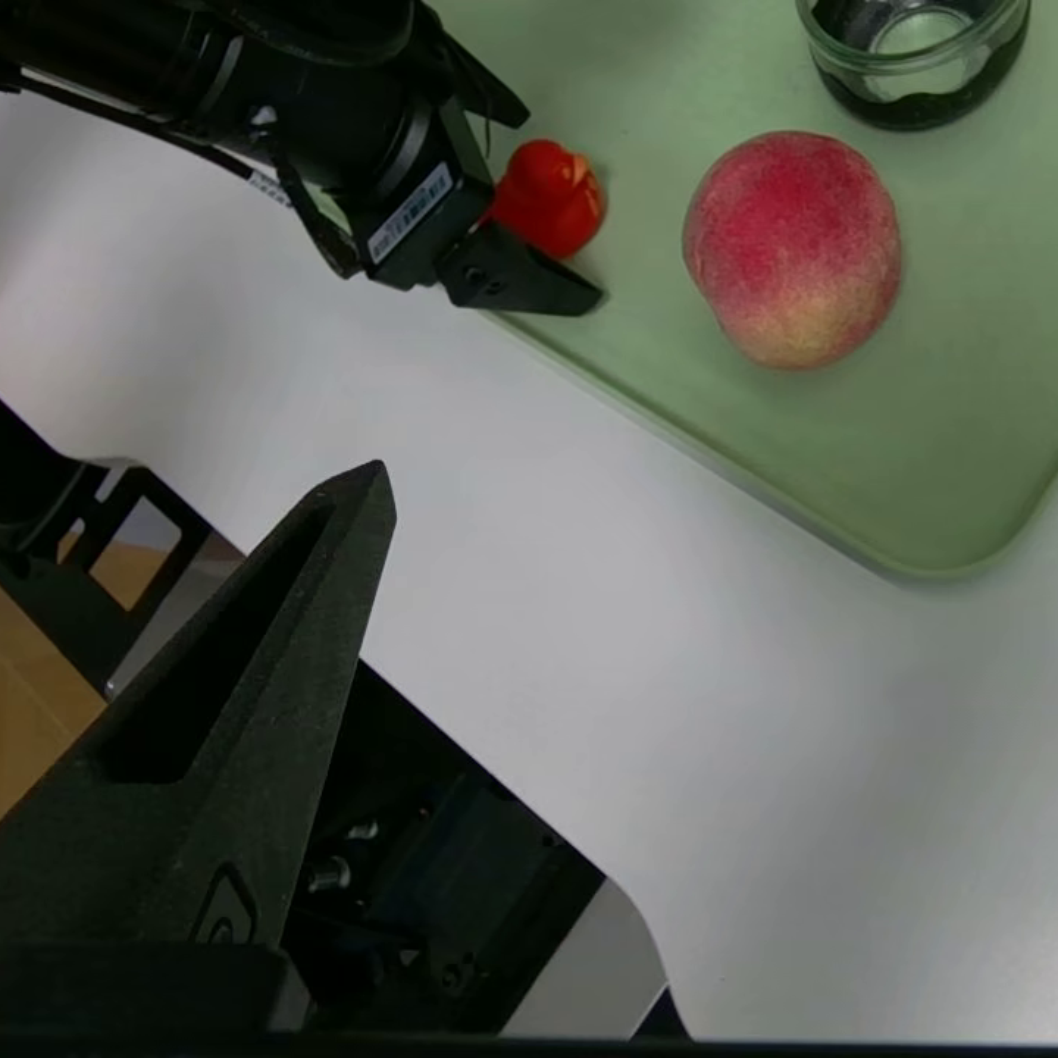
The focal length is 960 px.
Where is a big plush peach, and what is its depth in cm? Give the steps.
Pixel: (792, 237)
Opposite edges: (738, 147), (856, 348)
Apparent size = √((856 - 738)² + (348 - 147)²) = 233 px
Actual size ≈ 7.4 cm
Distance from the camera = focal length · actual size / apparent size = 960 · 7.4 / 233 = 30.5 cm
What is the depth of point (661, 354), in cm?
36.9
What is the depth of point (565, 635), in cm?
35.8
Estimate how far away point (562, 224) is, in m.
0.372
